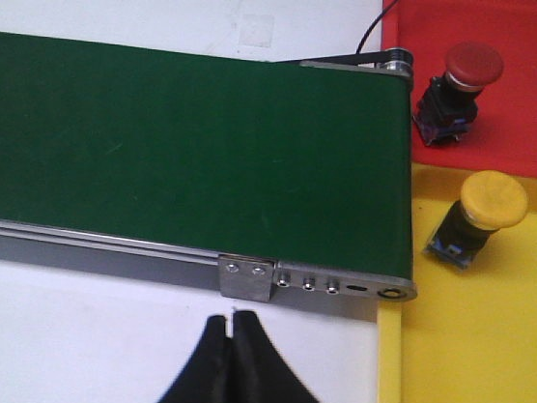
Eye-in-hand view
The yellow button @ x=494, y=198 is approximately 1.5 inches in width.
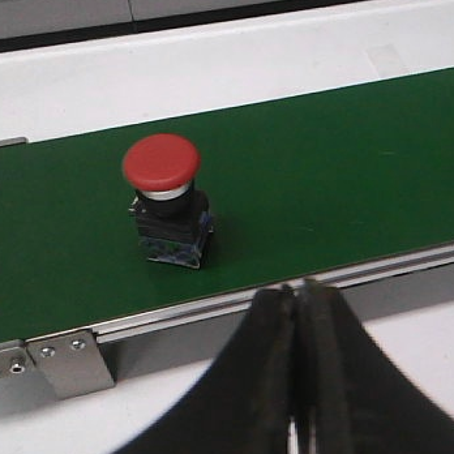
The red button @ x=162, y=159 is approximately 1.5 inches in width.
